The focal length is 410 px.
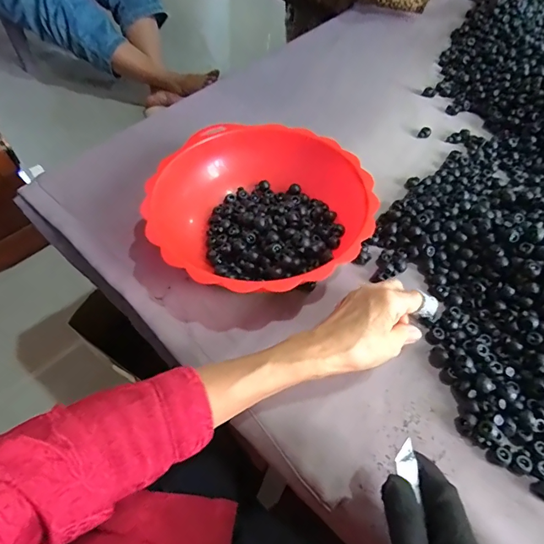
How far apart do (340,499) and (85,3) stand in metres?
1.89

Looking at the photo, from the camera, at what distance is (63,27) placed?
5.038ft

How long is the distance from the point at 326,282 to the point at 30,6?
67.72 inches

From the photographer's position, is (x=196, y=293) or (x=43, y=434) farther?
(x=196, y=293)

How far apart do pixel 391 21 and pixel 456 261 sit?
0.64 m

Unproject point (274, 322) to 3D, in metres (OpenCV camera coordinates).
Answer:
(0.003, 0.054, 0.437)

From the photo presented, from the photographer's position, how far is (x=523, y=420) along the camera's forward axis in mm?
354

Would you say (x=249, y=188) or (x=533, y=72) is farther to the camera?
(x=533, y=72)

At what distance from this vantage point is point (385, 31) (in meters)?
0.82

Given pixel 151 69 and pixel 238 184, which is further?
pixel 151 69

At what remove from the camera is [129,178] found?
1.836 ft

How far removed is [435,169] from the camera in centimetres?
57.3

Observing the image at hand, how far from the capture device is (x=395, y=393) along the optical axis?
0.39 m

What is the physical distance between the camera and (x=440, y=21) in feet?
2.74

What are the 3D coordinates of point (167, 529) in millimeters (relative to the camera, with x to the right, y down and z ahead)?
(-99, 244, 388)

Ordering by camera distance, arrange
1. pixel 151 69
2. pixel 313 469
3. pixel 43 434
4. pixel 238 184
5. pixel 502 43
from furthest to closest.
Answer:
pixel 151 69 → pixel 502 43 → pixel 238 184 → pixel 313 469 → pixel 43 434

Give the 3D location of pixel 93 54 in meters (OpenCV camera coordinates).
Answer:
(-0.663, -0.809, 1.529)

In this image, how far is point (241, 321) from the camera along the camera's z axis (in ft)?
1.44

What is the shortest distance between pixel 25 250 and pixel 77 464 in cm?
110.3

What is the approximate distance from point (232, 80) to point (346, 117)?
207mm

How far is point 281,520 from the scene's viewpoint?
0.40 m

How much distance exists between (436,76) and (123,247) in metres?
0.61

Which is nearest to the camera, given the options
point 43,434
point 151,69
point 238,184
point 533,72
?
point 43,434
